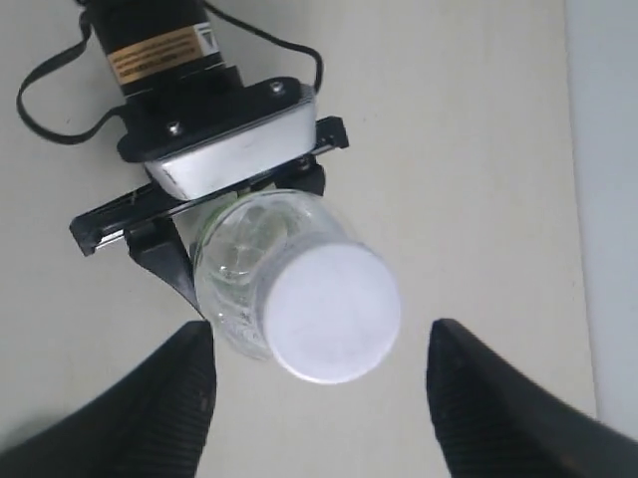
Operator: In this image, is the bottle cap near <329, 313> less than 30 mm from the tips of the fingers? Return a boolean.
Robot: True
